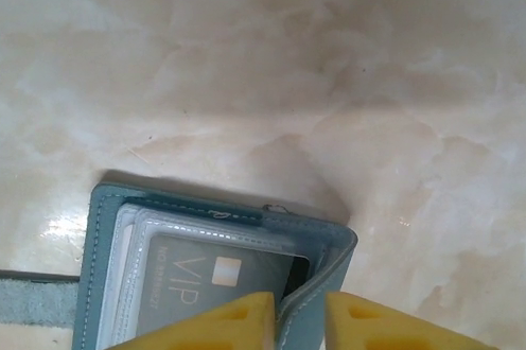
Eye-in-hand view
Question for the scene: gripper goes 0.02 metres ahead in its facing direction — is the grey card at <193, 276> still beyond it?
a. Yes
b. No
Answer: a. Yes
Could you work out how far sideways the hand needs to shift to line up with the grey card at <193, 276>?
a. left 0.038 metres
b. right 0.038 metres
Answer: a. left 0.038 metres
From fingertips to the card holder at <162, 250>, what's the distance?
a. 0.147 metres
b. 0.070 metres
Answer: b. 0.070 metres
